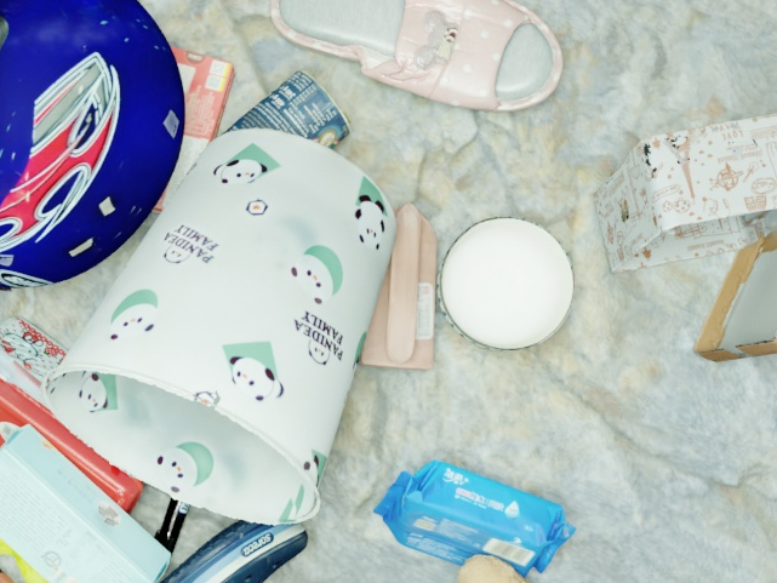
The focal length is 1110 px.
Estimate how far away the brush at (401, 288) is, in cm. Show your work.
Edges: (412, 204), (391, 368)
Physical span across the line of sight ≈ 14.7 cm
Apparent span = √((412 - 391)² + (368 - 204)²) = 165 px
Distance from the camera = focal length × physical span / apparent span = 1110 × 14.7 / 165 = 98.9 cm
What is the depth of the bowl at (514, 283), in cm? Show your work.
Edges: (438, 283), (574, 283)
Physical span across the line of sight ≈ 12.0 cm
Apparent span = 574 - 438 = 136 px
Distance from the camera = focal length × physical span / apparent span = 1110 × 12.0 / 136 = 97.9 cm
